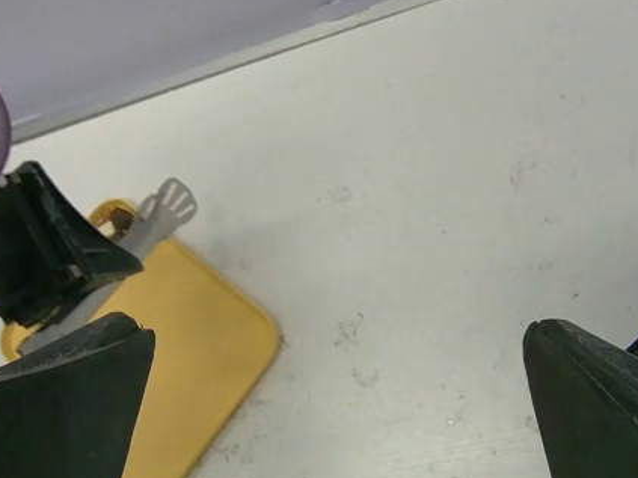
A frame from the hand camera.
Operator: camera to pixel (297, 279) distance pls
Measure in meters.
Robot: Looks like 0.651 meters.
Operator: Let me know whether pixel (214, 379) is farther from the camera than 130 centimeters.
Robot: no
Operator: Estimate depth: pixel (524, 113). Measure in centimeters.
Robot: It's about 62.4 centimeters away.
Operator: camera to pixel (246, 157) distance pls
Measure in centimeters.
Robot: Somewhere near 73.6 centimeters.
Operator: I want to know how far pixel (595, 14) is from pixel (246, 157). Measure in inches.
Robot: My estimate is 15.4 inches.
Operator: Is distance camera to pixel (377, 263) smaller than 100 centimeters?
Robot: yes
